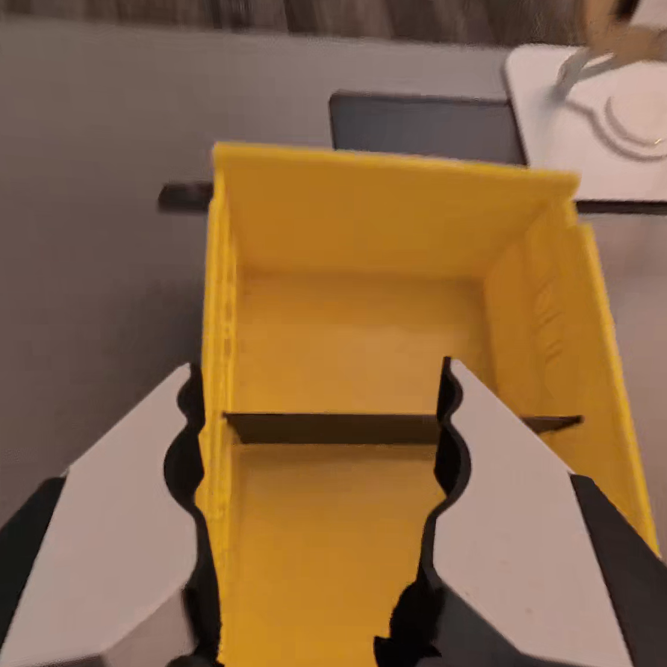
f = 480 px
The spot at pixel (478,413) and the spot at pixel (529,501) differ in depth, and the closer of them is the spot at pixel (529,501).
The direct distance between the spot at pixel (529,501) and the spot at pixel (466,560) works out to 1.8 cm.
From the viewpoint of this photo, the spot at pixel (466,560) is 7.0 cm away.
